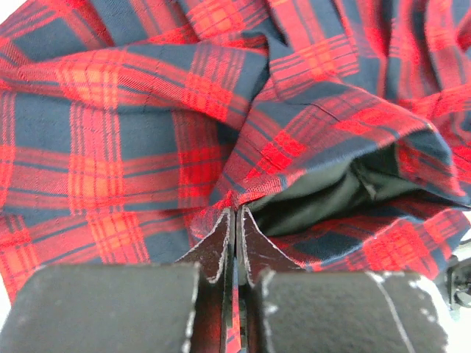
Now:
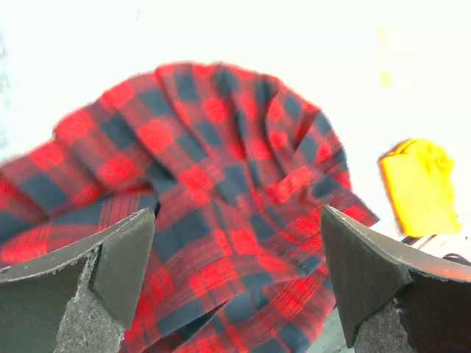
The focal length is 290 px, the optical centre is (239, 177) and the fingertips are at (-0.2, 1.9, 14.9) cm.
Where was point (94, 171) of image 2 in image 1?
[187, 10]
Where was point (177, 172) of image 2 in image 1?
[297, 41]
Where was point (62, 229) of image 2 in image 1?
[140, 62]
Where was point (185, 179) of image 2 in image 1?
[304, 53]
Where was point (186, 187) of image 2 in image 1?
[305, 63]
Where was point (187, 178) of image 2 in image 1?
[307, 52]
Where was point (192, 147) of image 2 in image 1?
[326, 12]
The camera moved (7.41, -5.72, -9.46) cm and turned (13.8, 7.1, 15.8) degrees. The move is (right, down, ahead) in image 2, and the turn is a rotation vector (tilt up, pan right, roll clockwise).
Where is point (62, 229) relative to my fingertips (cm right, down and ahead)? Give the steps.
In image 1: (140, 62)
Lens distortion: small
Without the rotation = (140, 62) rotated by (-13.8, -7.1, -15.8) degrees = (86, 168)
Parallax in y = 168 − 229 = -61 px
Pixels from centre = 168 − 177 = -9 px
Depth = (focal length × move down − pixels from centre × move ahead) / parallax = (290 × (-5.72) − (-9) × (-9.46)) / (-61) = (-1658.8 − 85.14) / (-61) = -1743.94 / (-61) = 28.6 cm
Right of the camera ≈ -17.7 cm
Down from the camera ≈ 5.3 cm
From the fingertips = (right, down, depth) − fingertips = (-17.7, 5.3, 28.6) − (-0.2, 1.9, 14.9) = (-17.5, 3.4, 13.7) cm
If I closed now, would that point be between the fingertips? no
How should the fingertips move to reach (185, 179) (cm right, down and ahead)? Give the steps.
In image 1: (304, 53)
Lens distortion: small
Without the rotation = (304, 53) rotated by (-13.8, -7.1, -15.8) degrees = (240, 123)
Parallax in y = 123 − 179 = -56 px
Pixels from centre = 123 − 177 = -54 px
Depth = (focal length × move down − pixels from centre × move ahead) / parallax = (290 × (-5.72) − (-54) × (-9.46)) / (-56) = (-1658.8 − 510.84) / (-56) = -2169.64 / (-56) = 38.7 cm
Right of the camera = (x − centre x) × depth / focal length = (185 − 239) × 38.7 / 290 = -7.2 cm
Down from the camera = (y − centre y) × depth / focal length = (179 − 177) × 38.7 / 290 = 0.3 cm
From the fingertips = (right, down, depth) − fingertips = (-7.2, 0.3, 38.7) − (-0.2, 1.9, 14.9) = (-7.0, -1.6, 23.8) cm
If I closed now, would that point be between the fingertips? no
